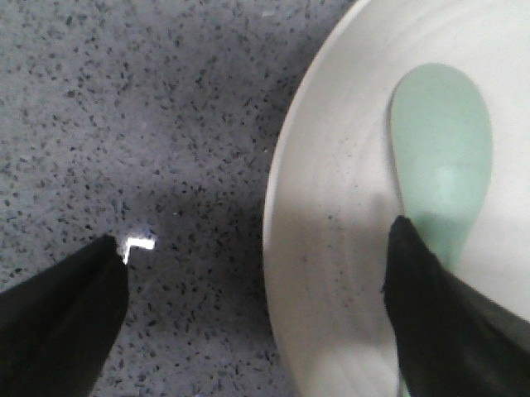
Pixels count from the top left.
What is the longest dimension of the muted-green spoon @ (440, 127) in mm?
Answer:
68mm.
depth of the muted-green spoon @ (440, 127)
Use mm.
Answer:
138mm.
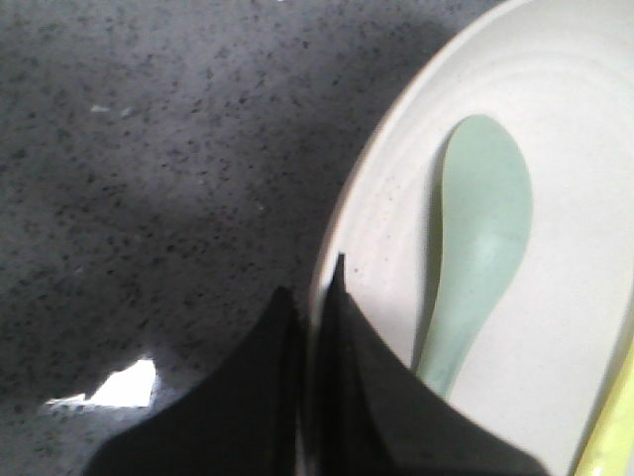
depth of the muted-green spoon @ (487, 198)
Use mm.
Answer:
182mm.
